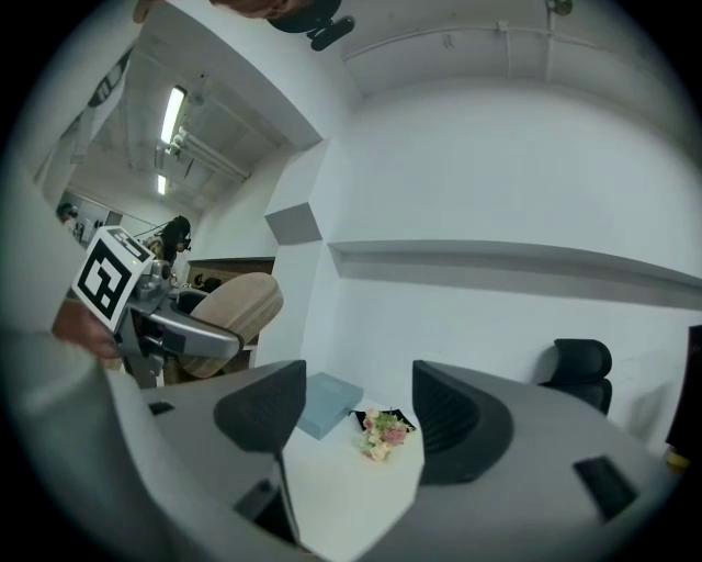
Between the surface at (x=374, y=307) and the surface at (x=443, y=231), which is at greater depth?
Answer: surface at (x=374, y=307)
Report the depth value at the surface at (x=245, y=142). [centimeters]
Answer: 183.3
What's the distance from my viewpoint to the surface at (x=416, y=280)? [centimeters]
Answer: 77.1
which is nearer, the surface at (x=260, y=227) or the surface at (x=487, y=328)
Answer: surface at (x=487, y=328)
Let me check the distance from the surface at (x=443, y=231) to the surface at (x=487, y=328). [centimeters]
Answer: 45.5
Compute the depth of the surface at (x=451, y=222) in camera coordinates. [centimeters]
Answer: 59.3
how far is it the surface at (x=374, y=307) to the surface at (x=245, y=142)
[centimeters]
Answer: 302.8
